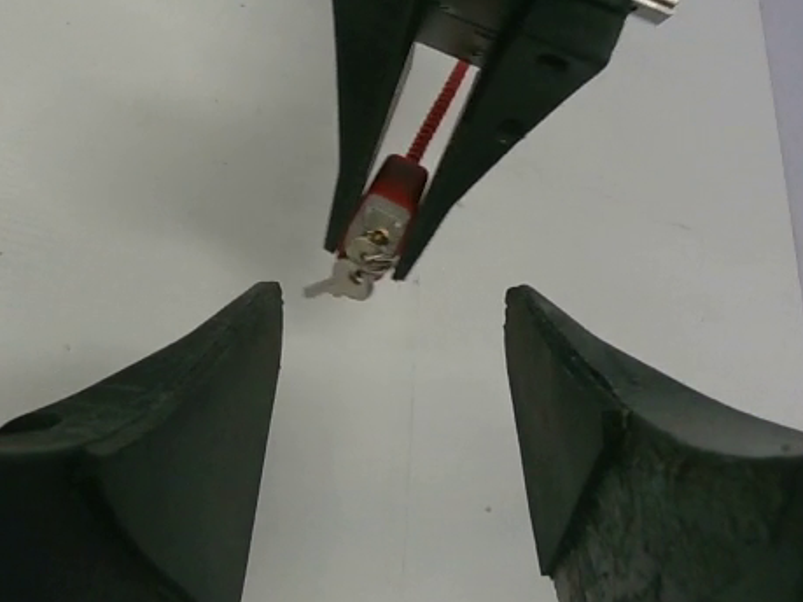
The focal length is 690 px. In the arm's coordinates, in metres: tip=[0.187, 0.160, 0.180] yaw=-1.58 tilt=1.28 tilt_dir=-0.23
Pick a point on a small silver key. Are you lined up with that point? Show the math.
Small silver key: at (347, 280)
Spot straight below the gripper: (147, 374)
Offset right in the picture ≈ 0.031 m
Offset up in the picture ≈ 0.023 m
Picture right, in the arm's axes = (cos(yaw), sin(yaw)) = (cos(-1.58), sin(-1.58)) = (-0.009, -1.000)
Picture up, in the arm's axes = (-sin(yaw), cos(yaw)) = (1.000, -0.009)
Move = offset right × picture right + offset up × picture up = 0.031 × (-0.009, -1.000) + 0.023 × (1.000, -0.009) = (0.023, -0.031) m
New position = tip + move = (0.187, 0.160) + (0.023, -0.031) = (0.210, 0.129) m
Length of the move = √(0.023² + (-0.031)²) = 0.039 m
Lined up (within 0.02 m)? 0.039 ≥ 0.02, so no
